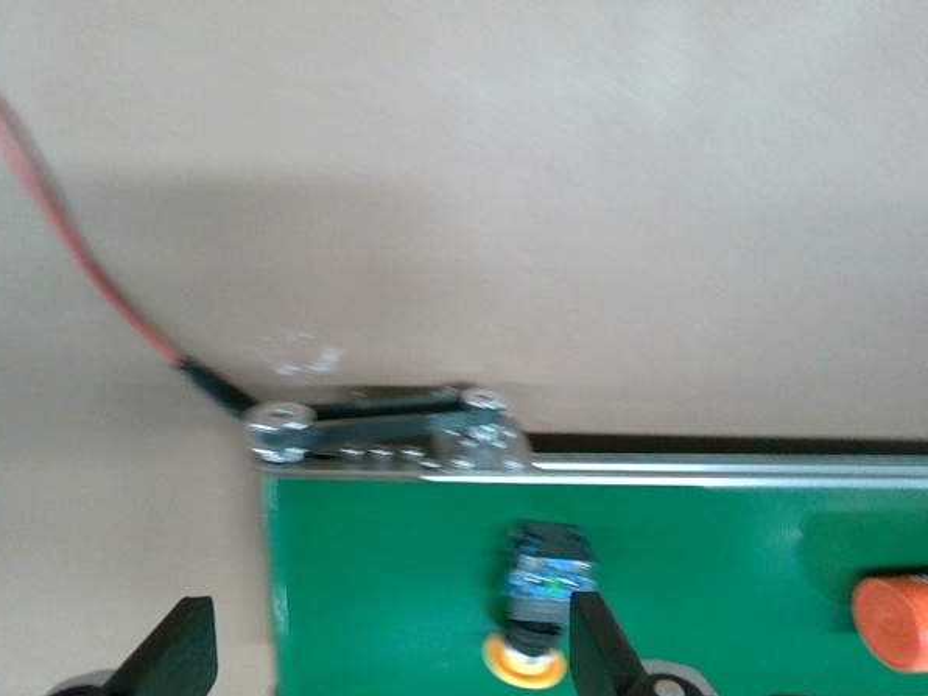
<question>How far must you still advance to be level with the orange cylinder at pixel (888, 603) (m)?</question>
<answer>0.146</answer>
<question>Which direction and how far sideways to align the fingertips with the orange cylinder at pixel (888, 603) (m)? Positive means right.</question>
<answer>0.249</answer>
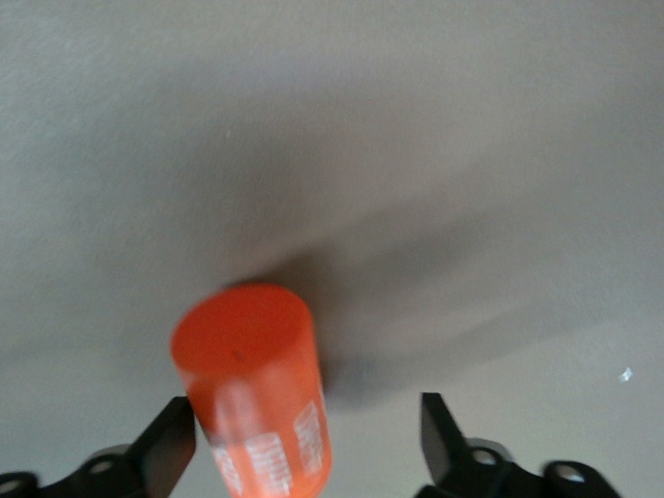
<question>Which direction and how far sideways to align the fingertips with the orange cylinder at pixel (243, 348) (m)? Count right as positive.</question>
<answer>-0.017</answer>
